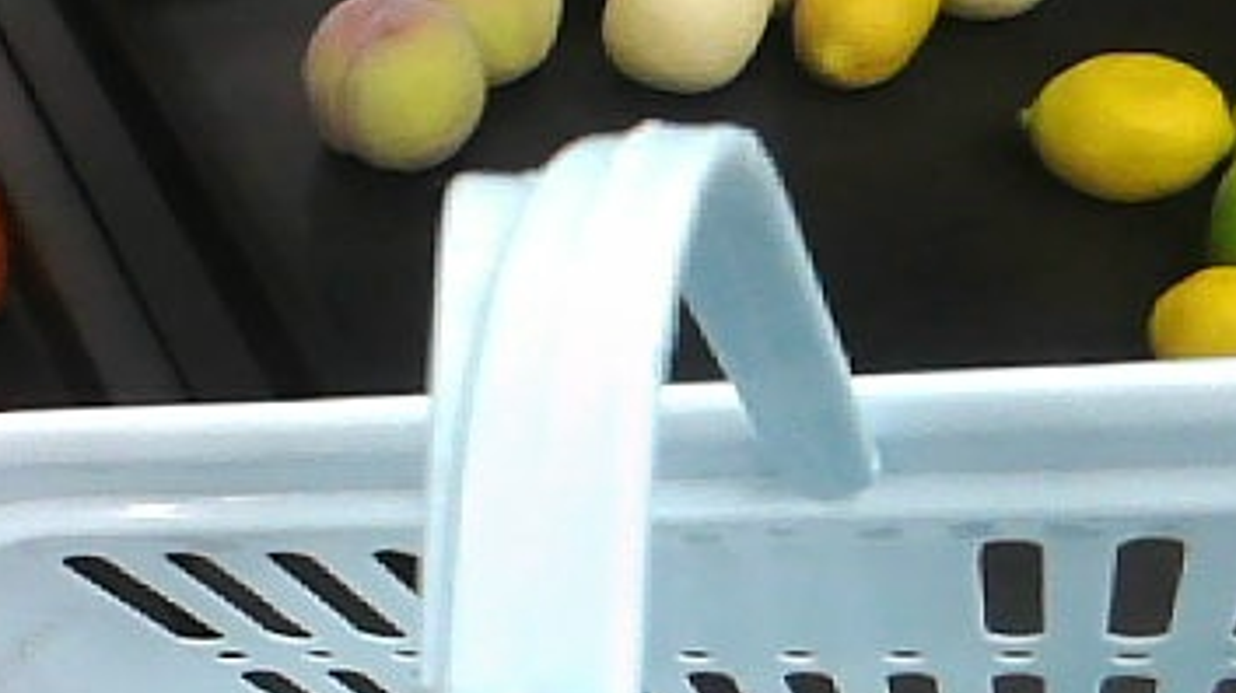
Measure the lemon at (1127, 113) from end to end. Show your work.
Real span ≈ 6.4 cm
Opposite edges: (1127, 54), (1127, 201)
Span in pixels = 201 − 54 = 147 px
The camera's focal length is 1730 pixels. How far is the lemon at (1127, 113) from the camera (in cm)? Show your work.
Distance from the camera = focal length × real span ÷ span in pixels = 1730 × 6.4 ÷ 147 = 75.3 cm
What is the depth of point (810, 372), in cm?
17.7
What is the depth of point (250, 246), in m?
0.718
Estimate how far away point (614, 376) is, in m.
0.112
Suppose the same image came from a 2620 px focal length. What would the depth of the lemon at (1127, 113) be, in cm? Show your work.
Distance from the camera = focal length × real span ÷ span in pixels = 2620 × 6.4 ÷ 147 = 114.1 cm
